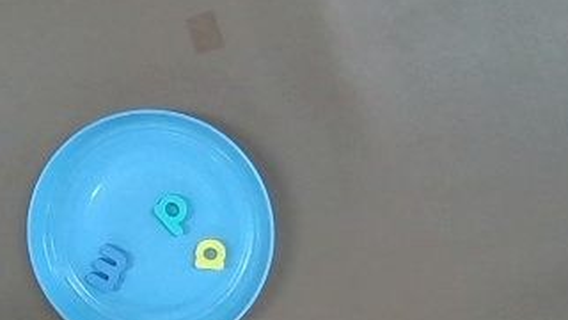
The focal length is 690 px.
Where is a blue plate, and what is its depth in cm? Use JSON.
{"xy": [151, 208], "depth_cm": 56.7}
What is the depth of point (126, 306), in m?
0.57
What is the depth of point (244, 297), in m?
0.56
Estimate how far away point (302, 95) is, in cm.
55.9
